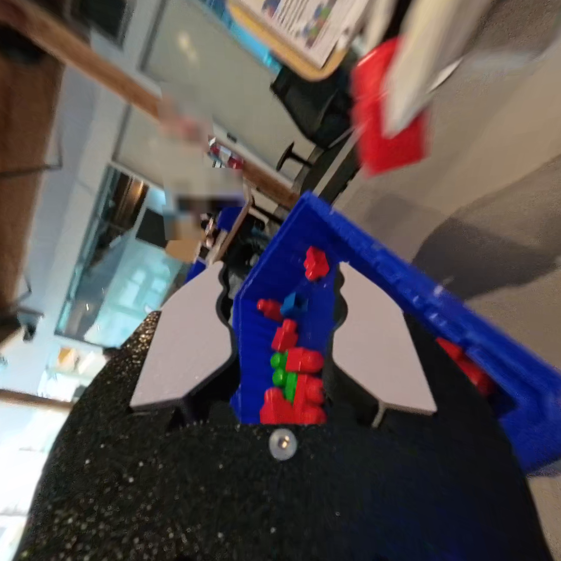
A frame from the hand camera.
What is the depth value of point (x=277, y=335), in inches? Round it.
17 inches
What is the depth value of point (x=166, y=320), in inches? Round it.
3 inches
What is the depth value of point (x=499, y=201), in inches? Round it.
9 inches
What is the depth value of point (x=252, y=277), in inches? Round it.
19 inches
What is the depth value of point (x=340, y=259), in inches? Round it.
16 inches
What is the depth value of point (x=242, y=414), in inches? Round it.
12 inches
